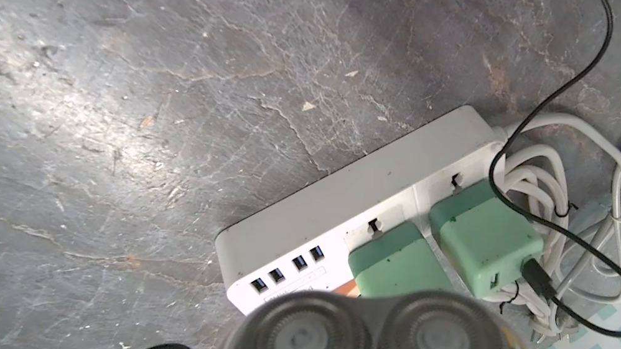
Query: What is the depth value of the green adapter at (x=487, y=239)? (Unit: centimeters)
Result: about 20.6 cm
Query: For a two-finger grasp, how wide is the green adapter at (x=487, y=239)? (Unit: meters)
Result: about 0.041 m
